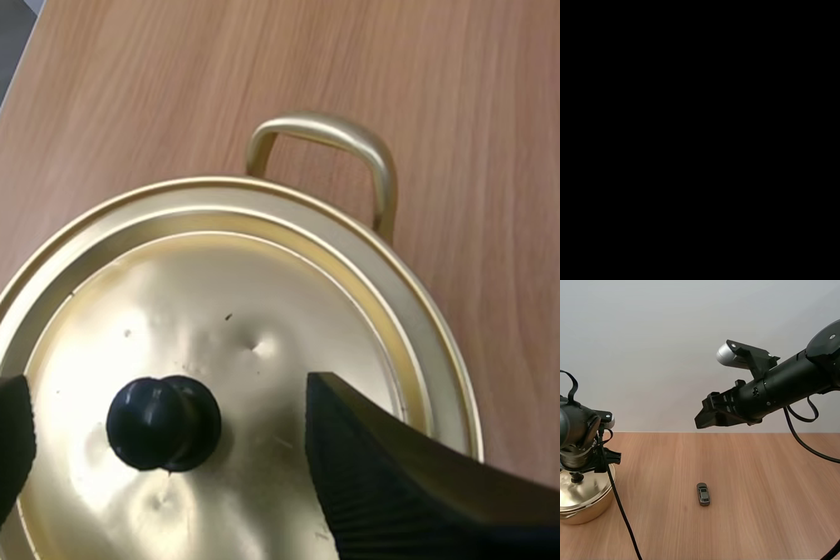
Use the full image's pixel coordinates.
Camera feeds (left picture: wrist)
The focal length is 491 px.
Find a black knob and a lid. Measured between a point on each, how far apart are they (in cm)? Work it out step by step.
Black knob: at (164, 424), depth ≈ 12.4 cm
Lid: at (225, 334), depth ≈ 15.6 cm
Offset in the image plane ≈ 2.4 cm
Depth offset = 15.6 - 12.4 = 3.2 cm
Distance = √(offset in the image plane² + depth offset²) = √(2.4² + 3.2²) = 4.0 cm
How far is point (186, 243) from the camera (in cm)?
17.2
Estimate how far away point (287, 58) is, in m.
0.270
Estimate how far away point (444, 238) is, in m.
0.218
